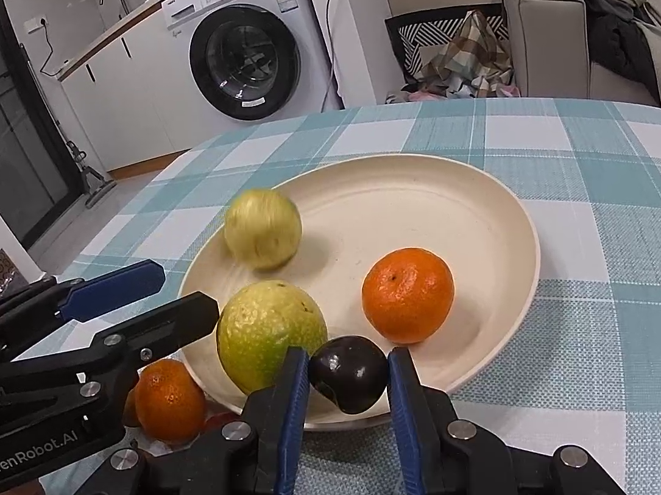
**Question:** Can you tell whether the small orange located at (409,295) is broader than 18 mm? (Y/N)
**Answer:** Y

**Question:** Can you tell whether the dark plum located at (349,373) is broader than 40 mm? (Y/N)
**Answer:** N

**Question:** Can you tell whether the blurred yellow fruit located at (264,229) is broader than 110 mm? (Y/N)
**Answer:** N

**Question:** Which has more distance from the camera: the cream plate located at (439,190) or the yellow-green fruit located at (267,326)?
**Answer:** the cream plate

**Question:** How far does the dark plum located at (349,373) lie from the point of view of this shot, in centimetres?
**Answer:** 11.1 cm

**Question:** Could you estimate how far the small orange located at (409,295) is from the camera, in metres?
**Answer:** 0.145 m

